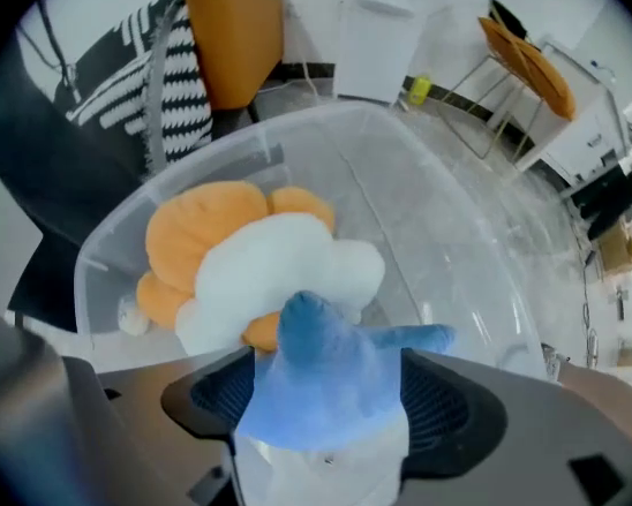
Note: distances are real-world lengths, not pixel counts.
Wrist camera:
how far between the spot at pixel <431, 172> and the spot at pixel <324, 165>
0.151 m
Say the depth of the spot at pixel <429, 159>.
0.147 m
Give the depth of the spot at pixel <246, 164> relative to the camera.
0.193 m
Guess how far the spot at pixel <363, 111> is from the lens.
0.179 m
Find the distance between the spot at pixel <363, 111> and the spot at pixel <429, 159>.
0.103 m
